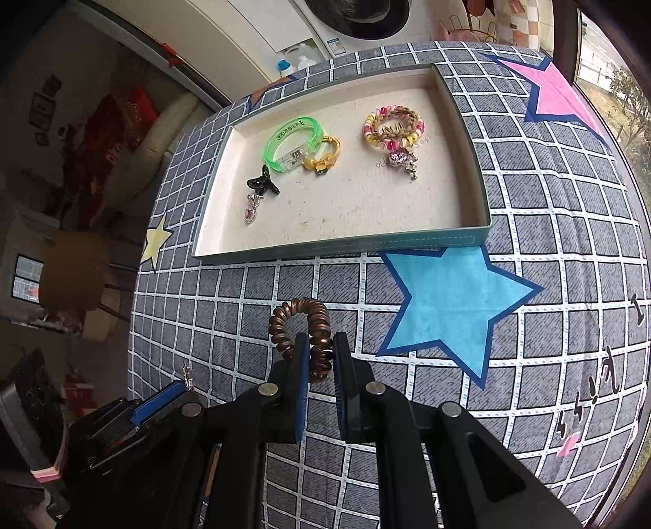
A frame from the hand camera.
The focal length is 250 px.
[request] How far does the spot at pixel (152, 390) lie from the point of view of this shot (cm)?
[reply] 31.4 centimetres
[request] I need to know if the spot at pixel (355, 164) is closer than 9 centimetres to the camera. Return a boolean.
[reply] false
[request] If you measured straight from the spot at pixel (127, 154) to the spot at pixel (182, 338) with a ruler, what would you get (cm)?
[reply] 177.1 centimetres
